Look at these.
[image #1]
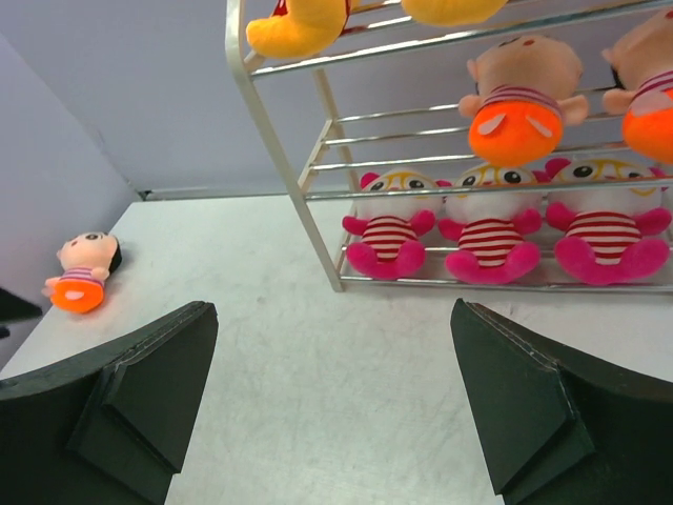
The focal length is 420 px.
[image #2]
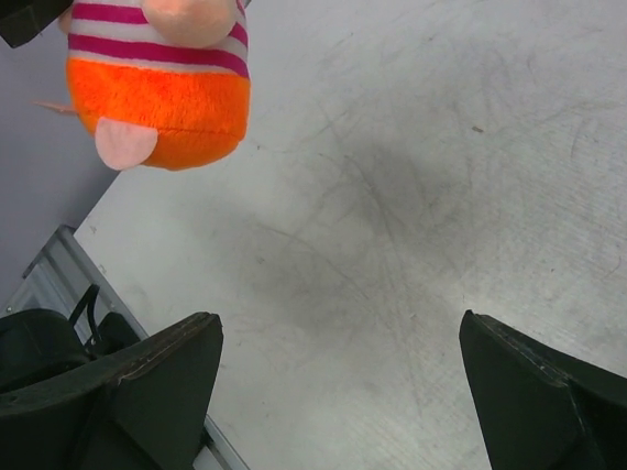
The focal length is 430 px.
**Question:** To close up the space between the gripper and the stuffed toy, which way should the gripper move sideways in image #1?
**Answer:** right

